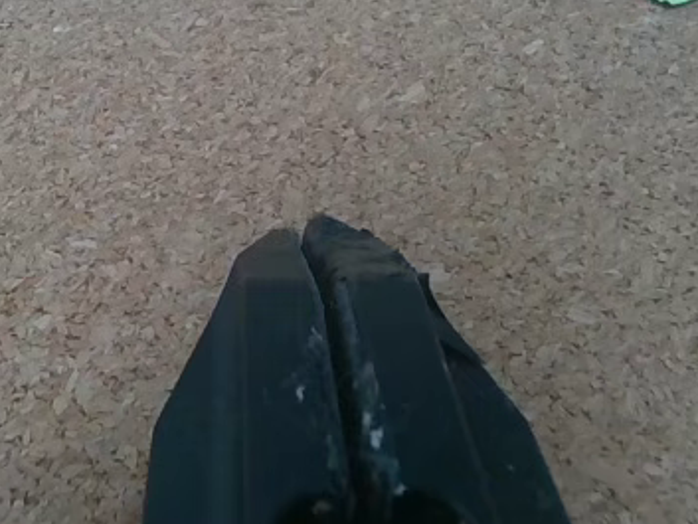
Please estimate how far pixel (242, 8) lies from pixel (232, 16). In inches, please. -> 0.1 inches
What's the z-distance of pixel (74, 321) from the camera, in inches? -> 4.0 inches
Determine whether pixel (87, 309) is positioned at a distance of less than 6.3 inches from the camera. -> yes
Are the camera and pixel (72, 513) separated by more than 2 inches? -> yes
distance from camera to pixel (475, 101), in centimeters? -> 13.1 centimeters
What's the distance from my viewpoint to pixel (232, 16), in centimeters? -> 14.0 centimeters
